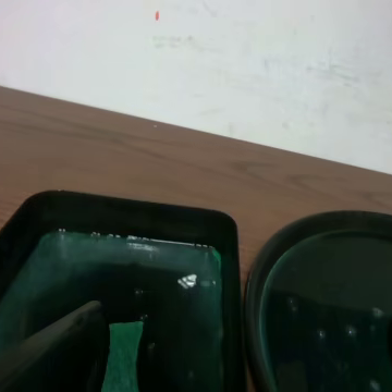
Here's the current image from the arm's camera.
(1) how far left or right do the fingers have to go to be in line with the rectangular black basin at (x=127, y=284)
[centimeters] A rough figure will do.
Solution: left: 10 centimeters
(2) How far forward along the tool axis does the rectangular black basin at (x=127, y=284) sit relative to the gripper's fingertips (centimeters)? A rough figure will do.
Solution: 17 centimeters
